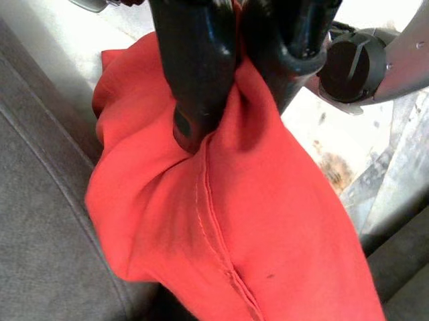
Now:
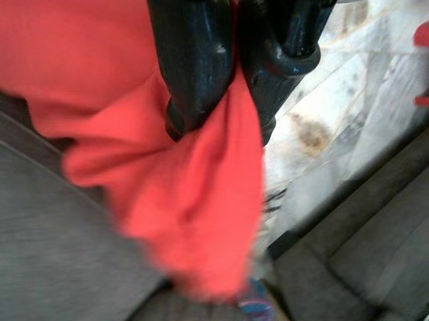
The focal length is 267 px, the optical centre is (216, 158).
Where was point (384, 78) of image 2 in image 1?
[410, 117]
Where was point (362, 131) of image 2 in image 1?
[385, 175]
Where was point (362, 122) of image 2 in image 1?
[386, 163]
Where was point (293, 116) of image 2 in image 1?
[314, 140]
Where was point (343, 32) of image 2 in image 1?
hidden
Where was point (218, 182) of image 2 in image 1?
moved
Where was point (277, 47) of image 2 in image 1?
on the gripper
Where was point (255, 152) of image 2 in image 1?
moved
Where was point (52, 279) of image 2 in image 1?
out of view
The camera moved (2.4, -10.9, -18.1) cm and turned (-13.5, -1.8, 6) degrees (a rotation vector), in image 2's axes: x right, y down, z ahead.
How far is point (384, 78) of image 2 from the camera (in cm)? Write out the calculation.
Same point in image 1: (410, 117)
Lens distortion: small
With the camera's turn undone = (410, 117) rotated by (13.5, 1.8, -6) degrees = (430, 24)
Disparity in y = 24 - 78 = -54 px
Pixels from centre = 24 - 158 = -134 px
Depth = (focal length * move down - pixels from centre * move ahead) / disparity = (267 * (-10.9) - (-134) * (-18.1)) / (-54) = (-2910.3 - 2425.4) / (-54) = -5335.7 / (-54) = 98.8 cm
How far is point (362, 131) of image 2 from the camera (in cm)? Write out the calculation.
Same point in image 1: (385, 175)
Lens distortion: small
With the camera's turn undone = (385, 175) rotated by (13.5, 1.8, -6) degrees = (398, 92)
Disparity in y = 92 - 131 = -39 px
Pixels from centre = 92 - 158 = -66 px
Depth = (focal length * move down - pixels from centre * move ahead) / disparity = (267 * (-10.9) - (-66) * (-18.1)) / (-39) = (-2910.3 - 1194.6) / (-39) = -4104.9 / (-39) = 105.3 cm
